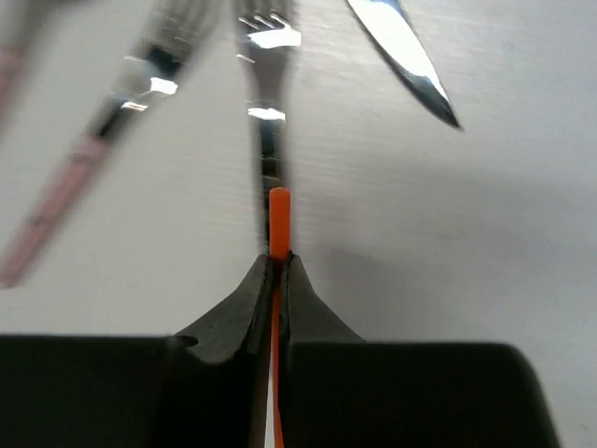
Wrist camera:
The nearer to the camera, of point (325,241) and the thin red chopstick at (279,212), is the thin red chopstick at (279,212).
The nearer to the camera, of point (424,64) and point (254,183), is point (424,64).
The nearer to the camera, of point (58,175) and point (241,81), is point (241,81).
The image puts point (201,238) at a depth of 216mm.
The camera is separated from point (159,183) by 213mm.
